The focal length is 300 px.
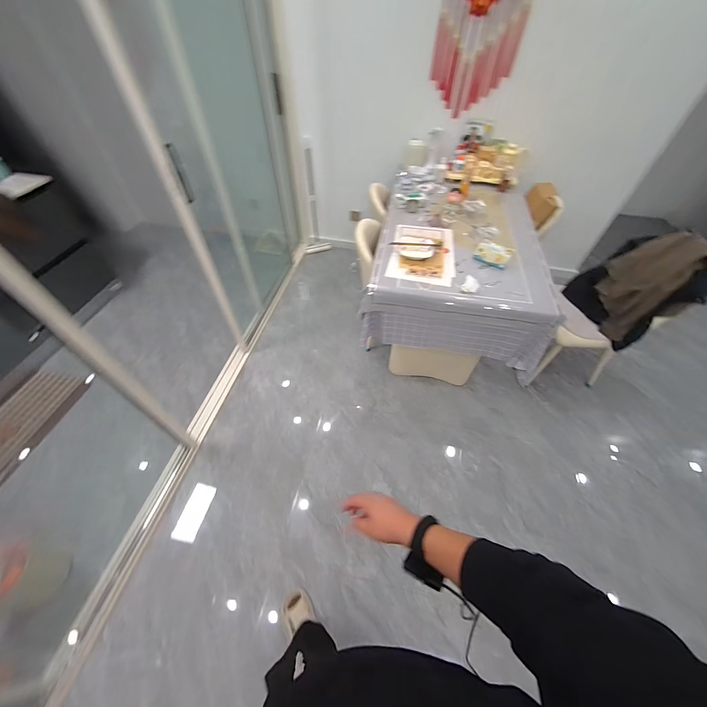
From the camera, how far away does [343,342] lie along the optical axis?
6.956ft

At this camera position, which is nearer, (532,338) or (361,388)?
(532,338)

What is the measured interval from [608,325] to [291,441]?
1.835 metres

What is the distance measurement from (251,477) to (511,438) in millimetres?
1465

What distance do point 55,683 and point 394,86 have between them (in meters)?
3.371

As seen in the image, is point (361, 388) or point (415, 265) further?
point (361, 388)

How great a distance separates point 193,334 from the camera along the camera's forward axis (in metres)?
2.134

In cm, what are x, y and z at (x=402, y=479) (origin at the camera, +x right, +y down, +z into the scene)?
(25.7, 65.7, 156.3)

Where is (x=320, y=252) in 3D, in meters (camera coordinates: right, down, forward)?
(-0.305, -0.938, 2.786)

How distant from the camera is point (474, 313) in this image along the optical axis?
1.361m

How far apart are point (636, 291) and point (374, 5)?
2104mm

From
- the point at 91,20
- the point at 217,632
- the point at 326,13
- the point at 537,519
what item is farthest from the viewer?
the point at 326,13

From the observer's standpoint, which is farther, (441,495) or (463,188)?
(463,188)

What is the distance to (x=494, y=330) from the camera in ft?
4.595

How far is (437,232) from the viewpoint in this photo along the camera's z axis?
163.2 cm

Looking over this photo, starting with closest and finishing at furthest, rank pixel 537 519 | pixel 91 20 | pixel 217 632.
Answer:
pixel 91 20 → pixel 217 632 → pixel 537 519

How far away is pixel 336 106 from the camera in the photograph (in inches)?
81.43

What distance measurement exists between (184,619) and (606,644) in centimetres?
158.3

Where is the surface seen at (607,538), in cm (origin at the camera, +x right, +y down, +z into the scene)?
(118.4, 86.3, 139.1)

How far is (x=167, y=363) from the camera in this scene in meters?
2.015

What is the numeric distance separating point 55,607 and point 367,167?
9.931 ft

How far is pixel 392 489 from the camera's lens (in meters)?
1.533

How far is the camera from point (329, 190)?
248.4 cm
